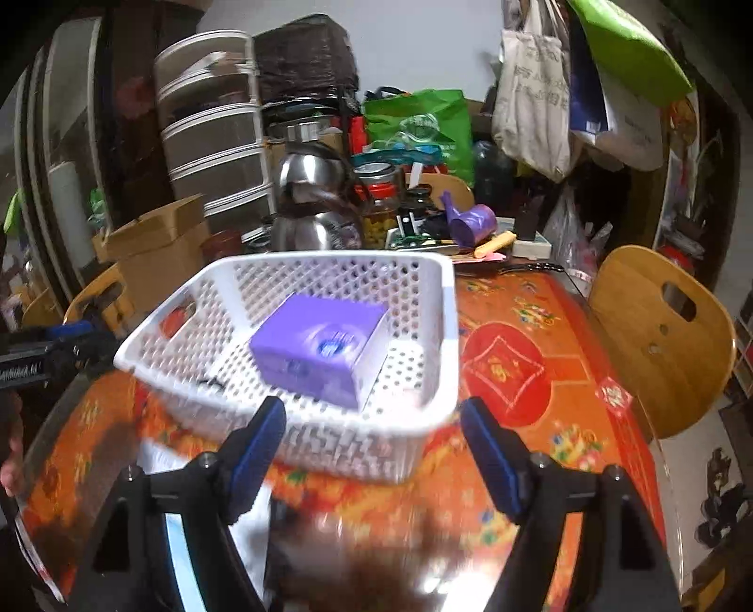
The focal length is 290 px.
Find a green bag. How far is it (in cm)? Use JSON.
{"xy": [429, 116], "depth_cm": 76.0}
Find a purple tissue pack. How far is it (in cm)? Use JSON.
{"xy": [323, 349], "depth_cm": 24.9}
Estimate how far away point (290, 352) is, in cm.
25.0
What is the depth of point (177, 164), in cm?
43.0
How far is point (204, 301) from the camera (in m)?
0.314
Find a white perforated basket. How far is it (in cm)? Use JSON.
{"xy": [202, 370], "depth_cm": 30.7}
